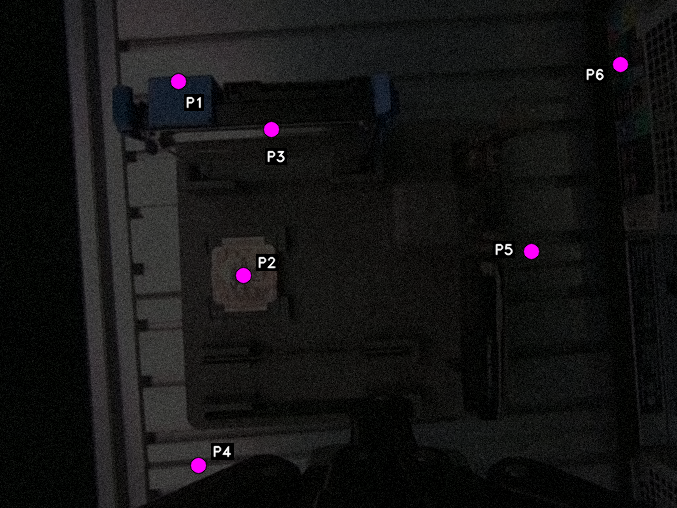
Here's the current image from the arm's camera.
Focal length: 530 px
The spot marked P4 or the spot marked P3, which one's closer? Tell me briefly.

Closer: the spot marked P3

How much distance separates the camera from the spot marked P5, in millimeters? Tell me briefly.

371 mm, roughly.

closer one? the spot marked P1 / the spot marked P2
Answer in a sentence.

The spot marked P1 is closest.

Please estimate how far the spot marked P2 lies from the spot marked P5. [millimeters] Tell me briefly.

roughly 201 mm

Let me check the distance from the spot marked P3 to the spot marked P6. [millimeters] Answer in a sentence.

My estimate is 255 mm.

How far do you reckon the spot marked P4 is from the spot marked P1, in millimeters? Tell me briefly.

Roughly 275 mm in a straight line.

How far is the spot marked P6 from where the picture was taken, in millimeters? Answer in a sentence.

The depth is 338 mm.

